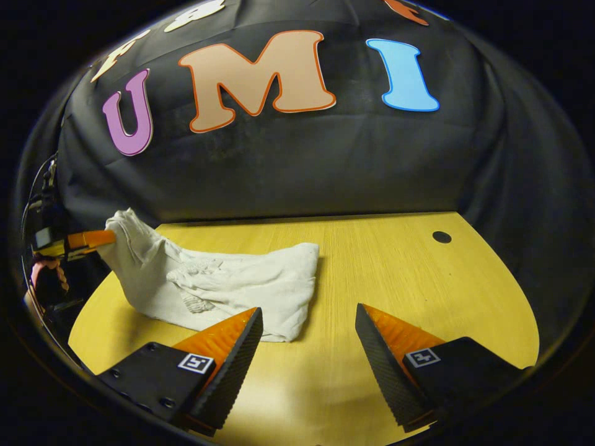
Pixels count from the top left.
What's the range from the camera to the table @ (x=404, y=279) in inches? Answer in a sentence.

It's 13.5 inches away.

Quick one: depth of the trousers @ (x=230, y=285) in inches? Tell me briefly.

12.5 inches or so.

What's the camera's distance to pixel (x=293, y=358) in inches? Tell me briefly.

Around 9.2 inches.

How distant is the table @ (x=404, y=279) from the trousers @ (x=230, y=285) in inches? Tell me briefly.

Best guess: 13.1 inches.

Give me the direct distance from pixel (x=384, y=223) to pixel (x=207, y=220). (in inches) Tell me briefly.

Best guess: 23.1 inches.

